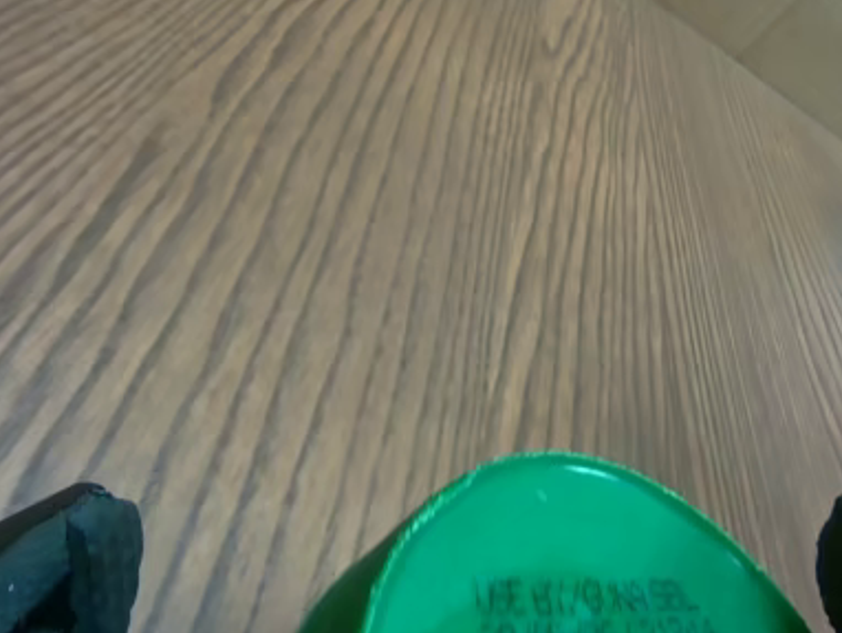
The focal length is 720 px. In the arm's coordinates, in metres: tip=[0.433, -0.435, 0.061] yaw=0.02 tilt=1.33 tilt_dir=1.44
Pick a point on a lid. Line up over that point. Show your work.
Lid: at (554, 581)
Where the gripper would land: (471, 522)
Error right in the image: about 0.000 m
Error up in the image: about -0.015 m
Image right, in the arm's axes = (cos(yaw), sin(yaw)) = (cos(0.02), sin(0.02)) = (1.000, 0.020)
Image up, in the arm's axes = (-sin(yaw), cos(yaw)) = (-0.020, 1.000)
Move = error right * image right + error up * image up = 0.000 * (1.000, 0.020) + (-0.015) * (-0.020, 1.000) = (0.000, -0.015) m
Target = tip + move = (0.433, -0.435) + (0.000, -0.015) = (0.433, -0.450) m
Length of the move = sqrt(0.000^2 + (-0.015)^2) = 0.015 m
Lined up before the move (within 0.02 m)? 0.015 < 0.02, so yes
